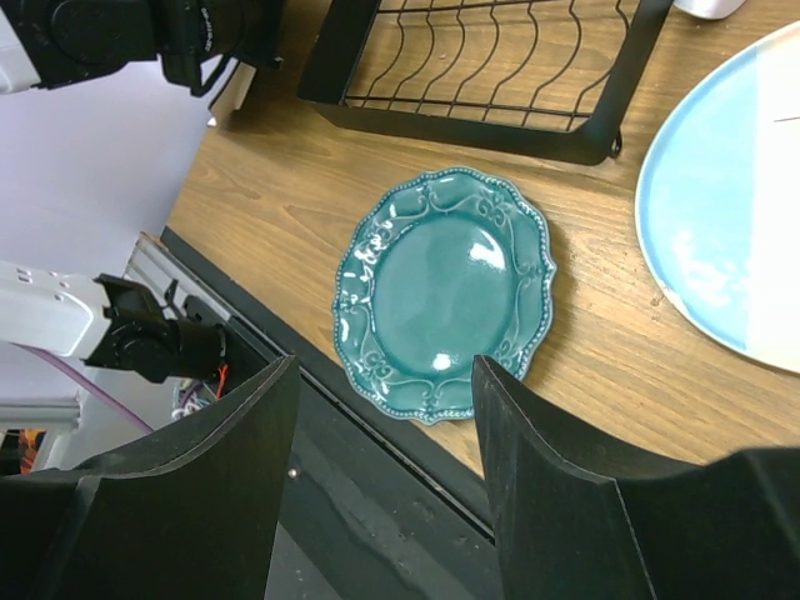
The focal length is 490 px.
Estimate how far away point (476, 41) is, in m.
0.414
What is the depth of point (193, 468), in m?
0.074
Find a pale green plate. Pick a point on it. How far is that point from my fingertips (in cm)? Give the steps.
Where the fingertips would meet: pixel (383, 367), depth: about 14.9 cm
Pale green plate: pixel (445, 274), depth: about 40.0 cm
Ahead = object depth - fingertip depth = 40.0 - 14.9 = 25.1 cm
Right of the fingertips: about 4.0 cm
Down from the fingertips: about -4.3 cm
Distance = sqrt(ahead^2 + right^2 + down^2) = sqrt(25.1^2 + 4.0^2 + (-4.3)^2) = 25.8 cm
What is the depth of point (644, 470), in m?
0.062
